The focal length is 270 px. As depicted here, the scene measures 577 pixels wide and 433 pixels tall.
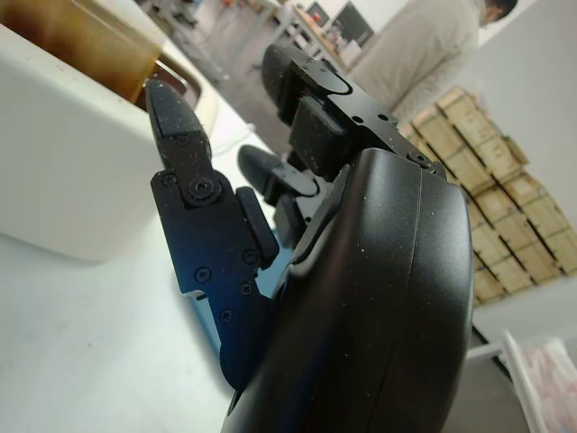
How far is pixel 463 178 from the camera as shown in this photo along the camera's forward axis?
7.910ft

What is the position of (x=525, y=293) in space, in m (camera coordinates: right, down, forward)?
(2.306, 0.762, 2.525)

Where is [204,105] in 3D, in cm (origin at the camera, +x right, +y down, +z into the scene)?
(-5.8, -8.1, 20.7)

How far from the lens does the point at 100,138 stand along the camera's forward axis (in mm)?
152

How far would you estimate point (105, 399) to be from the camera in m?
0.200

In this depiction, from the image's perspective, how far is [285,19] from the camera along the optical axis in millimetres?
2553

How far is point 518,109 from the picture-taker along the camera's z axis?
7.234ft

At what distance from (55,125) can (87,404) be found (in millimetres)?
192

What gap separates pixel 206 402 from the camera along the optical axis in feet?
0.797

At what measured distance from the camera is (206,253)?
0.071 m

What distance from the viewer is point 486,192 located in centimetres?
237.4

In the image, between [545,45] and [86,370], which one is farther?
[545,45]

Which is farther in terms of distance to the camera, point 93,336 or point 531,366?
point 531,366

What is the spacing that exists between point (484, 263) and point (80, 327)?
318.8cm

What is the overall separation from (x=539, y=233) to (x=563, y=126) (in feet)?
2.879

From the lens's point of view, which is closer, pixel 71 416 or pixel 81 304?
pixel 71 416

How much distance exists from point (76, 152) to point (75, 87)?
0.129 feet

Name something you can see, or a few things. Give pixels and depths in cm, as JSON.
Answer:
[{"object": "toaster", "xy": [64, 152], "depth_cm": 15.8}]
